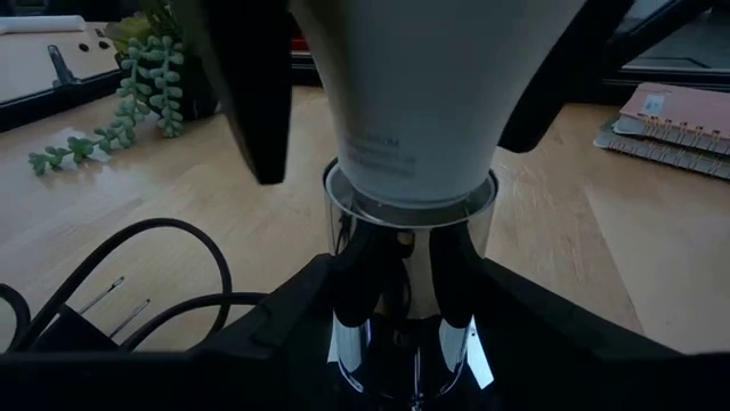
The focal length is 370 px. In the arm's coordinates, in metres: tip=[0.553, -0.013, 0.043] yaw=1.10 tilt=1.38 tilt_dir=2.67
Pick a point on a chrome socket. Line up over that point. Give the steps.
Chrome socket: at (407, 268)
Going straight down, the gripper lands at: (395, 364)
Gap right in the picture ≈ -0.001 m
Gap up in the picture ≈ -0.020 m (measured parallel to the ground, though from here the point appears above the landing spot)
Picture right, in the arm's axes = (cos(yaw), sin(yaw)) = (cos(1.10), sin(1.10)) = (0.454, 0.891)
Picture up, in the arm's axes = (-sin(yaw), cos(yaw)) = (-0.891, 0.454)
Move = gap right × picture right + gap up × picture up = -0.001 × (0.454, 0.891) + (-0.020) × (-0.891, 0.454) = (0.017, -0.010) m
Target = tip + move = (0.553, -0.013) + (0.017, -0.010) = (0.570, -0.023) m
Length of the move = √(0.017² + (-0.010)²) = 0.01972 m
Lined up before moving (within 0.02 m)? 0.01972 < 0.02, so yes
